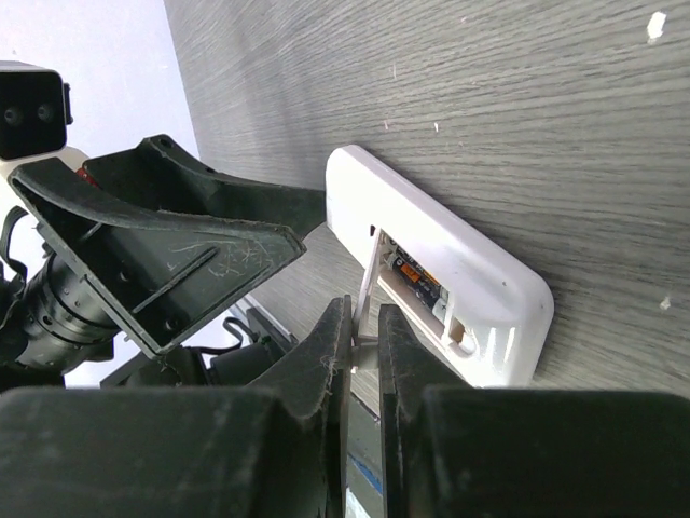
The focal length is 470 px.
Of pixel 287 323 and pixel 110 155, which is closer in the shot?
pixel 110 155

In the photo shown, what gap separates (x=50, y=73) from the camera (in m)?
0.25

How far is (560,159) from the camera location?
12.3 centimetres

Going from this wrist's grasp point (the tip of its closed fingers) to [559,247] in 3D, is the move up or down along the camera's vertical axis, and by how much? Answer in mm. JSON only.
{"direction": "up", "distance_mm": 21}

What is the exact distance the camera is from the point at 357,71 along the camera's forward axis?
0.682 ft

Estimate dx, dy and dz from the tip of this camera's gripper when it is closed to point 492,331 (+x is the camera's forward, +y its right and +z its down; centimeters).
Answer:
(-1.4, 3.7, 0.4)

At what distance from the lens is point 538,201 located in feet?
0.44

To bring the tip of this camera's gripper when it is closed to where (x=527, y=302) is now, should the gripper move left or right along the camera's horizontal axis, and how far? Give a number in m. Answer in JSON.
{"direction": "right", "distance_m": 0.045}

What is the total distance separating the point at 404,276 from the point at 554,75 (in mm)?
87

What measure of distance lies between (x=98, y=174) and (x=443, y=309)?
0.19 meters

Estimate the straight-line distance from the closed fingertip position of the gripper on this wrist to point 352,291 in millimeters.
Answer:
127

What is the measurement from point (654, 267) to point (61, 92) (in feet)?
0.94

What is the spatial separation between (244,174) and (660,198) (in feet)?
1.23

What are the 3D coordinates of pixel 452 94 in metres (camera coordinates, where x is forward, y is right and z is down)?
(0.155, 0.036, -0.055)

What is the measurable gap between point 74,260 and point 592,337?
20.7 centimetres

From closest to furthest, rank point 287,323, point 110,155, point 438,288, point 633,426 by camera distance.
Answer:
1. point 633,426
2. point 438,288
3. point 110,155
4. point 287,323

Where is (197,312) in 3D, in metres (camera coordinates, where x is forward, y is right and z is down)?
(0.224, -0.069, 0.025)

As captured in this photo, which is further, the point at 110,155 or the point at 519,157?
the point at 110,155

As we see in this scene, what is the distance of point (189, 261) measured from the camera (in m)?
0.21

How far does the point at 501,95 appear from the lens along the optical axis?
0.445 feet

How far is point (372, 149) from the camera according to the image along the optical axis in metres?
0.21

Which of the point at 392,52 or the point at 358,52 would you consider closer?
the point at 392,52

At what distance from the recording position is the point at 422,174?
18.3 centimetres

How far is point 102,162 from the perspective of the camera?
255mm

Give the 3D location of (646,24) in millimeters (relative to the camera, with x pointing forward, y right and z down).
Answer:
(95, 64, -50)

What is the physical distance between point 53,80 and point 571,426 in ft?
0.97

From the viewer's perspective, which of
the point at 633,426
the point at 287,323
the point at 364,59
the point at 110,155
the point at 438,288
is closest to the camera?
the point at 633,426
